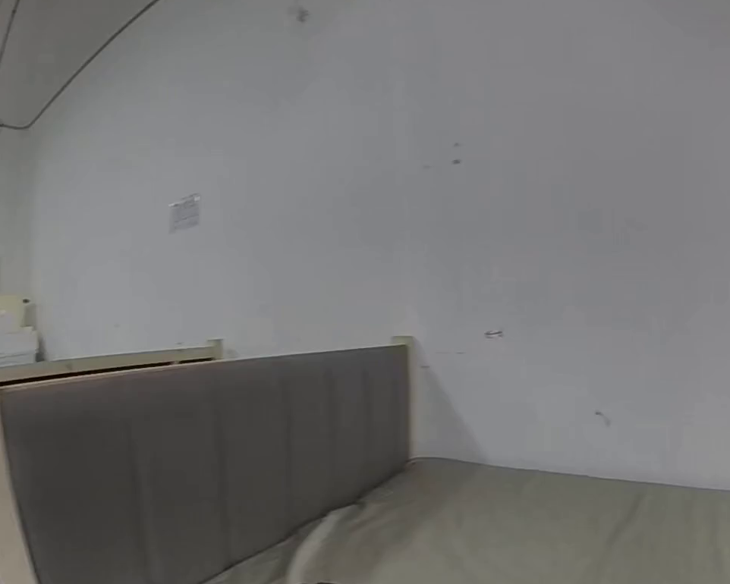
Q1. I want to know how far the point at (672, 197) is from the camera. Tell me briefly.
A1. The point at (672, 197) lies at roughly 103.9 cm from the camera.

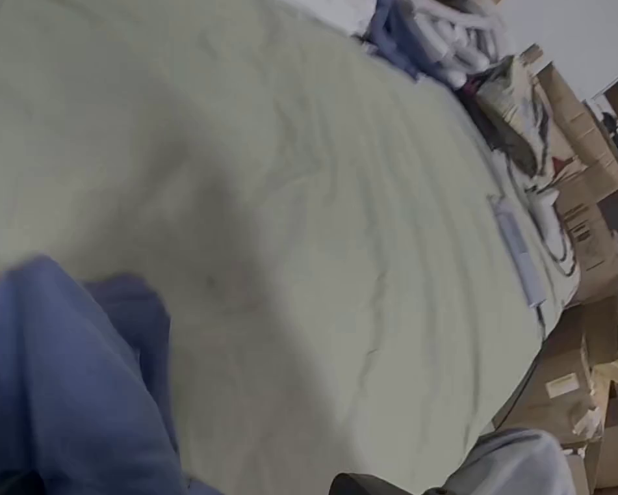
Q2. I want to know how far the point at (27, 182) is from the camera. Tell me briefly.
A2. The point at (27, 182) lies at roughly 15.0 cm from the camera.

